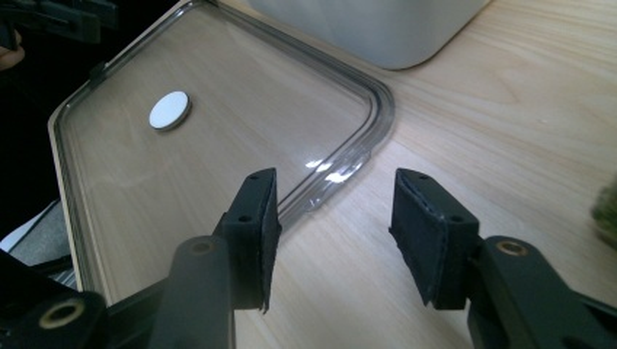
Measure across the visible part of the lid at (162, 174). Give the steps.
Physical span: about 20.8 cm
Endpoints: (73, 246), (317, 51)
Apparent span = sqrt((317 - 73)^2 + (246 - 51)^2) = 312 px
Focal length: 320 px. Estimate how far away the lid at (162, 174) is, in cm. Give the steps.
Distance = focal length * physical span / apparent span = 320 * 20.8 / 312 = 21.3 cm
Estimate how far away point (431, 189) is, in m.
0.087
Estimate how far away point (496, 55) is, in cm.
15.9
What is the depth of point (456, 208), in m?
0.076
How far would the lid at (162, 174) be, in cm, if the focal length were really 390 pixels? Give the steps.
Distance = focal length * physical span / apparent span = 390 * 20.8 / 312 = 26.0 cm
